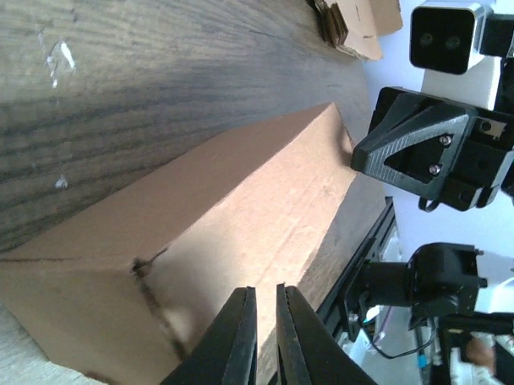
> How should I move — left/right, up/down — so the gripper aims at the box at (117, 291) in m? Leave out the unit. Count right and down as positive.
(-0.038, -0.011)
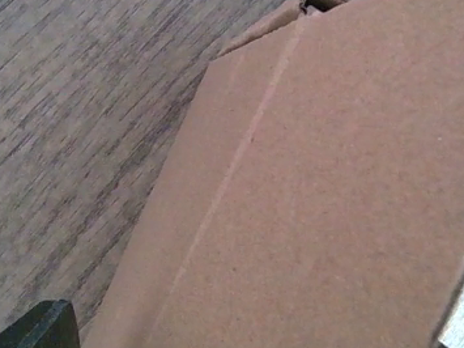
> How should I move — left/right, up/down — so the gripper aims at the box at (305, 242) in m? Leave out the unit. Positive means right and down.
(0.012, -0.032)
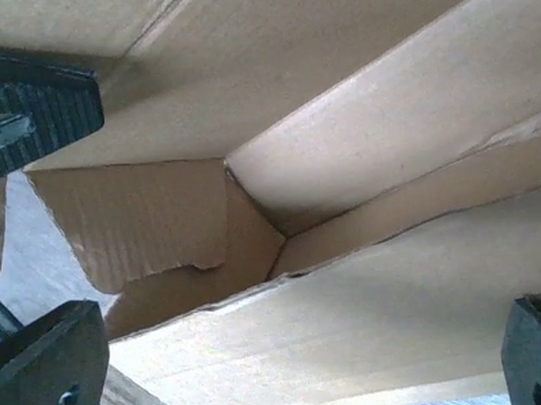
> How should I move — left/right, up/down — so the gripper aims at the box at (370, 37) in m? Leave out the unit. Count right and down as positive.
(0.019, -0.034)
